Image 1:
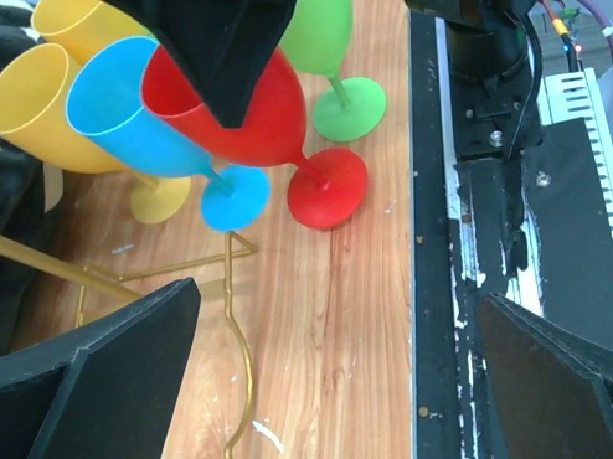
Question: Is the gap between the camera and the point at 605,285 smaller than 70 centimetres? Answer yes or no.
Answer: Yes.

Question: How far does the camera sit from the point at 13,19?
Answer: Approx. 49.5 centimetres.

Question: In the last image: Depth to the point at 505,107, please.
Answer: Approx. 39.4 centimetres.

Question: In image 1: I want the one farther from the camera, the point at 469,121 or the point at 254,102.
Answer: The point at 469,121.

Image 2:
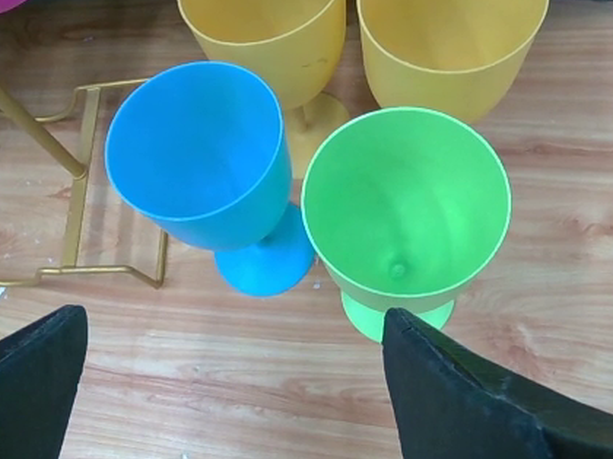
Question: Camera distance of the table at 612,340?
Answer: Approx. 36.4 centimetres.

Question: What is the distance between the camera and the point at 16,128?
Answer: Approx. 47.8 centimetres.

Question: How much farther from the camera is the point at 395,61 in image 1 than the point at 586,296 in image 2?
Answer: 10.3 centimetres.

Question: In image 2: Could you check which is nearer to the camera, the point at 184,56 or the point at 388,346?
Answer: The point at 388,346.

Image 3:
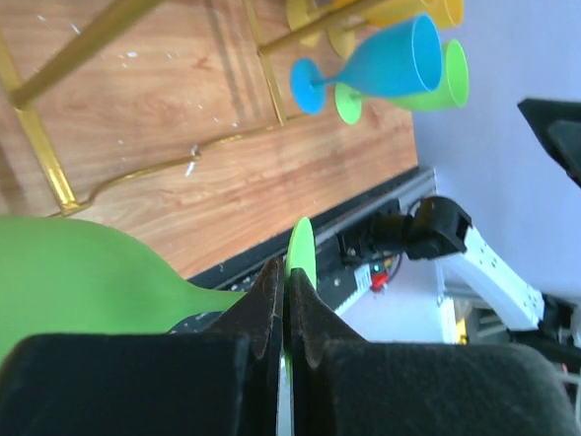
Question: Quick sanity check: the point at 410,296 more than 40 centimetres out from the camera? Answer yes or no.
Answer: Yes.

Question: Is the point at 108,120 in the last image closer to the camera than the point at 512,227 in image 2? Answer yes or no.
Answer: Yes.

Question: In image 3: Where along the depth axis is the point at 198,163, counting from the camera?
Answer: Approx. 38.8 centimetres.

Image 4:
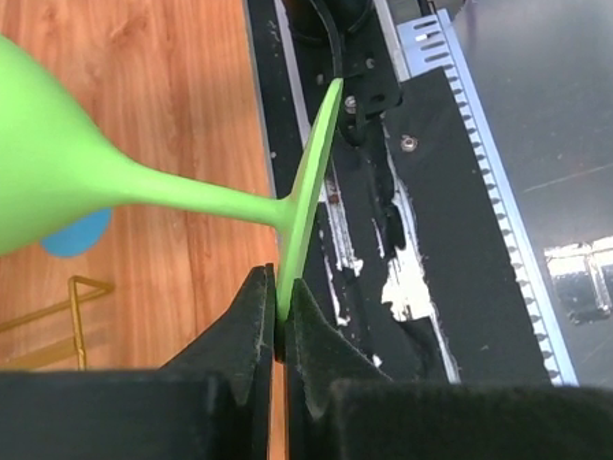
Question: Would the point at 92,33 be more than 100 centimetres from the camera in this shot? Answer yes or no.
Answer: No.

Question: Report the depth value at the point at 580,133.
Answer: Approx. 34.8 centimetres.

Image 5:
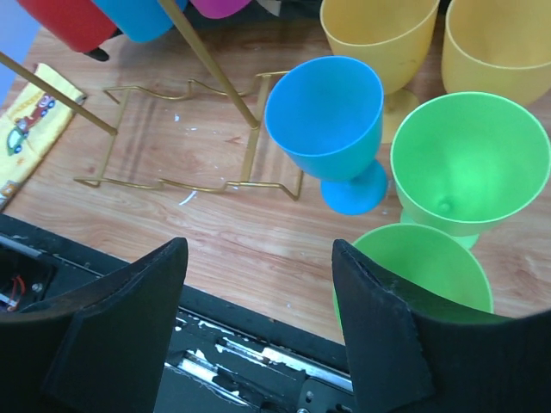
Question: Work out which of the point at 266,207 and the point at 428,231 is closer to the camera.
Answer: The point at 428,231.

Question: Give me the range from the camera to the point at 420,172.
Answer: Approx. 27.1 centimetres.

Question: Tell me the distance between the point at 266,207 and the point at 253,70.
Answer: Approx. 21.3 centimetres.

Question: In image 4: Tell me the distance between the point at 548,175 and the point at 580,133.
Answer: Approx. 3.6 centimetres.

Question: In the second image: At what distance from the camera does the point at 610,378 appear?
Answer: Approx. 35.7 centimetres.

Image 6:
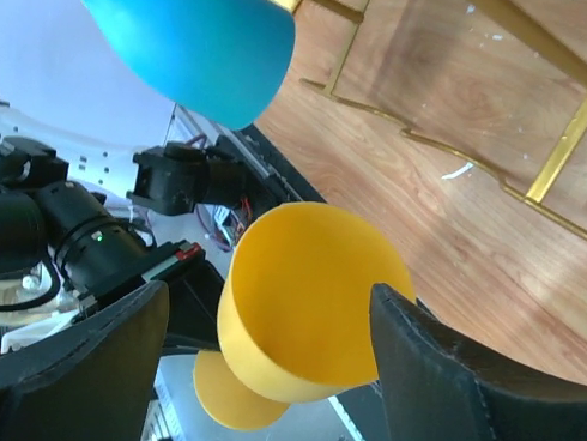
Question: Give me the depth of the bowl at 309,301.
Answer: Approx. 19.6 centimetres.

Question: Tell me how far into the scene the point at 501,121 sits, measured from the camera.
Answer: Approx. 36.0 centimetres.

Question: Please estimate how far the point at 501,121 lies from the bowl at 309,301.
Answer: Approx. 24.9 centimetres.

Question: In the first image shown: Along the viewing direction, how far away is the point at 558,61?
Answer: Approx. 41.0 centimetres.

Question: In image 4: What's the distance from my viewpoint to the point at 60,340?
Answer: Approx. 40.3 centimetres.

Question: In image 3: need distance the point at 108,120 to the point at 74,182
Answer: Approx. 6.0 centimetres.

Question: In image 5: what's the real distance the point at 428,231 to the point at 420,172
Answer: Approx. 9.5 centimetres.

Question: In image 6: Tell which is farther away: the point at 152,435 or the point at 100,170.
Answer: The point at 152,435.

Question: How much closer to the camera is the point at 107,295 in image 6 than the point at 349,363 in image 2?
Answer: 8.1 centimetres.

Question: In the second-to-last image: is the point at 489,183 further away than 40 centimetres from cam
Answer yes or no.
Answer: No.

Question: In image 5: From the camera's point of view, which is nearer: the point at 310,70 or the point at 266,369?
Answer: The point at 310,70.

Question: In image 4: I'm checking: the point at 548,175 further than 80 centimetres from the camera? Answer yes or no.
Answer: No.

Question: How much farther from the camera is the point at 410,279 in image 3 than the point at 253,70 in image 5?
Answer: 28.8 centimetres.

